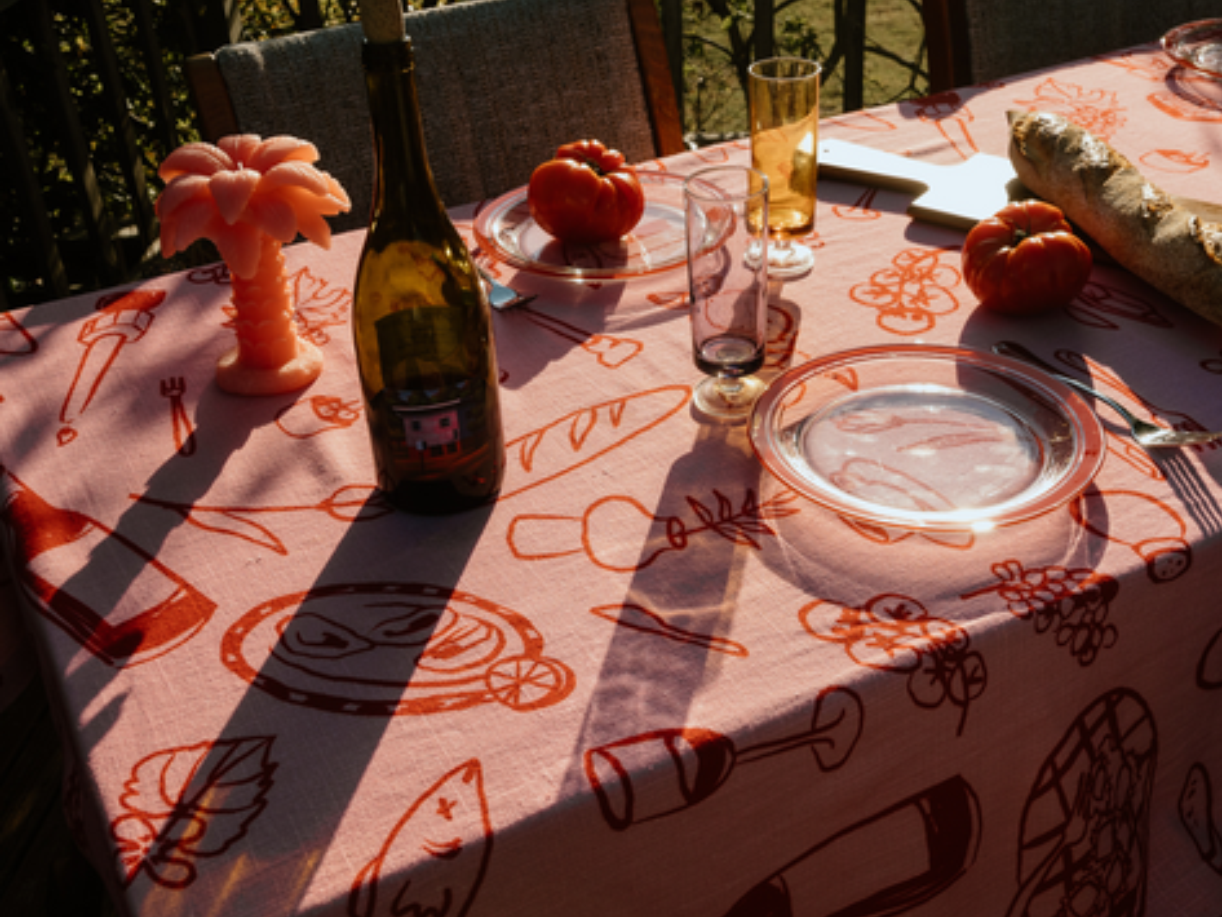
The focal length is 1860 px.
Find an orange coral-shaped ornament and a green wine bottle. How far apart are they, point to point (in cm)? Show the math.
Orange coral-shaped ornament: at (251, 244), depth ≈ 113.7 cm
Green wine bottle: at (417, 300), depth ≈ 111.7 cm
Difference in the image plane ≈ 11.0 cm
Depth difference = 113.7 - 111.7 = 2.0 cm
Distance = √(difference in the image plane² + depth difference²) = √(11.0² + 2.0²) = 11.2 cm
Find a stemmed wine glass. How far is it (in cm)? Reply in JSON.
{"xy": [727, 285], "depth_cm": 114.0}
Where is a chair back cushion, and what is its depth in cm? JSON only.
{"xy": [463, 91], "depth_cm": 168.8}
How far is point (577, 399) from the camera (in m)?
1.184
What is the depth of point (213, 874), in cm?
86.9
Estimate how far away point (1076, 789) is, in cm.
104.2
